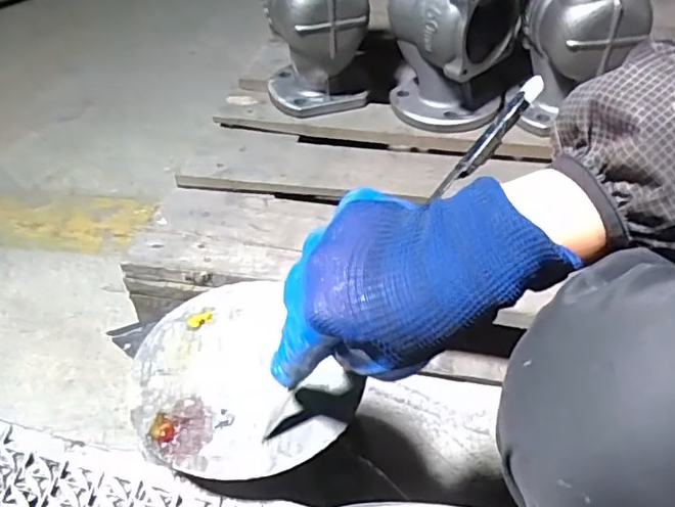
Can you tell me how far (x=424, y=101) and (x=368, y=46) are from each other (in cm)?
23.5

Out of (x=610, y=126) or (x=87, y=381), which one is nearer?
(x=610, y=126)

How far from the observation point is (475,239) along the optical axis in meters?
0.26

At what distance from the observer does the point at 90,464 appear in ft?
1.33

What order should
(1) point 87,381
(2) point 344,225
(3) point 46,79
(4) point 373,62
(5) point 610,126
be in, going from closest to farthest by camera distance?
(5) point 610,126
(2) point 344,225
(1) point 87,381
(4) point 373,62
(3) point 46,79

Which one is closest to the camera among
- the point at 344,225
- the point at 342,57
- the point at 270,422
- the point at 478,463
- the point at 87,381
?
the point at 344,225

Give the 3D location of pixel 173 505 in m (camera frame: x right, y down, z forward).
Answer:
(-0.108, 0.167, 0.382)

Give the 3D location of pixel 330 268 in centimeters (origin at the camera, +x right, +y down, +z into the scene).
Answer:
(-0.3, 0.7, 28.3)

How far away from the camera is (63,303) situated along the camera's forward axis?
779 mm

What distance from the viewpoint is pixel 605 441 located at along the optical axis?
17.6 centimetres

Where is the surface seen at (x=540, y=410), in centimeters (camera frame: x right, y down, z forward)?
(6.9, 5.4, 19.7)

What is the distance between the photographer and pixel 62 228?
2.866ft

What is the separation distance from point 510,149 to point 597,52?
15.8 centimetres

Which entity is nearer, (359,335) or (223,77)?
(359,335)

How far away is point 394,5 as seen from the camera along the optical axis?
73.7 centimetres

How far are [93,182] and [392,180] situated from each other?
1.688 ft

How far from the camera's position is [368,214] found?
0.30 m

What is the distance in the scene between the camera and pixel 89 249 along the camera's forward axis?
0.85 meters

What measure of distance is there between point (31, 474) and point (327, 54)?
1.960ft

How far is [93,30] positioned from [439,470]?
1119 millimetres

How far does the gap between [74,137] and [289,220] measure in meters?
0.56

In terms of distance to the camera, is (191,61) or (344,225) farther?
(191,61)

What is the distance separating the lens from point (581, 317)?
20.2cm
